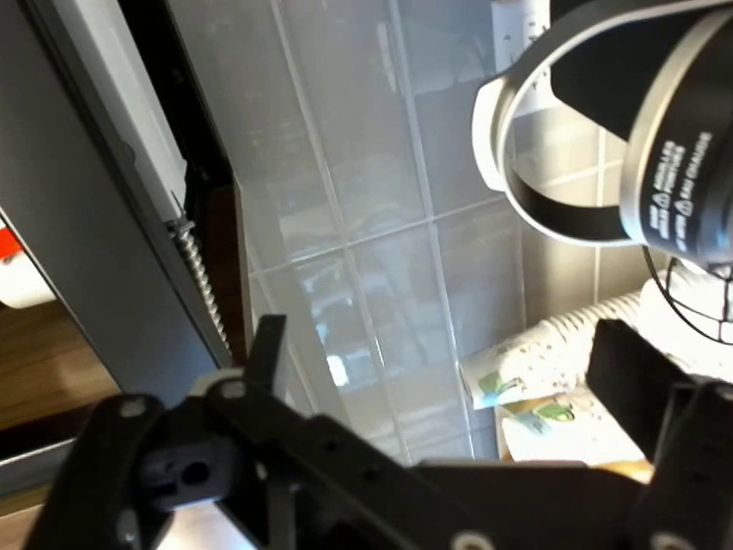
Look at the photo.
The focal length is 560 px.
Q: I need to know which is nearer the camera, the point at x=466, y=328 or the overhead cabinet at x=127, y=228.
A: The overhead cabinet at x=127, y=228.
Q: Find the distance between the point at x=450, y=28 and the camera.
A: 0.541m.
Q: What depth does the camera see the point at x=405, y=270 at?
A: 0.692m.
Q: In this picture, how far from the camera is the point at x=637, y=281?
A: 0.801m.
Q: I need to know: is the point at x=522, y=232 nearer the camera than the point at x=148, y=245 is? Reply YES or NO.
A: NO.
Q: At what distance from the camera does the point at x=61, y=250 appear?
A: 0.213m.
